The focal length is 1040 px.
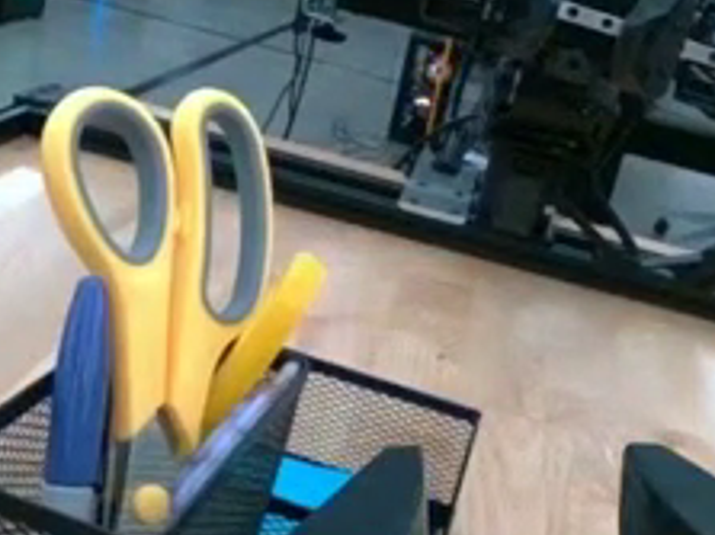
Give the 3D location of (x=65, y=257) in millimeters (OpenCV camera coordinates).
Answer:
(-160, -5, 582)

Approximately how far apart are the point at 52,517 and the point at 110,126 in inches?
4.07

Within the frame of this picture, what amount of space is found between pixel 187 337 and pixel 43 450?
4.7 centimetres

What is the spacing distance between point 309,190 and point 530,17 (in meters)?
0.240

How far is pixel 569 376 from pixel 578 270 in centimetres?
16.9

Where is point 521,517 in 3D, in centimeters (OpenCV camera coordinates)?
(7.0, 10.6, 43.5)

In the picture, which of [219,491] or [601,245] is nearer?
[219,491]

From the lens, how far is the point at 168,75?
445.9cm

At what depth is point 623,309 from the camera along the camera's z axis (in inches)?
27.93

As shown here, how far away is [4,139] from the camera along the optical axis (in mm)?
737

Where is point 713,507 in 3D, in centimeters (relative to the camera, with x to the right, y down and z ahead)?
(3.0, 2.0, 8.5)

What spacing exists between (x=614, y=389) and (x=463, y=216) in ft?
0.745

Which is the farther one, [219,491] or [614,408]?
[614,408]

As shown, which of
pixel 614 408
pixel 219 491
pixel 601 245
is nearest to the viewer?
pixel 219 491

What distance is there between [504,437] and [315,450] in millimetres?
114

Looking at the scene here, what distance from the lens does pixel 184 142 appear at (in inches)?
11.25

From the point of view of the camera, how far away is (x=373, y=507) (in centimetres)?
8.9

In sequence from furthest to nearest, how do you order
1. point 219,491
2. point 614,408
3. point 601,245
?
point 601,245 > point 614,408 > point 219,491

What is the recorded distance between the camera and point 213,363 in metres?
0.283

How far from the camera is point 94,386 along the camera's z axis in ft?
0.839

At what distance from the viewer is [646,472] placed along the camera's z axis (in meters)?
0.096

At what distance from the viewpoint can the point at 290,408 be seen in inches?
11.78
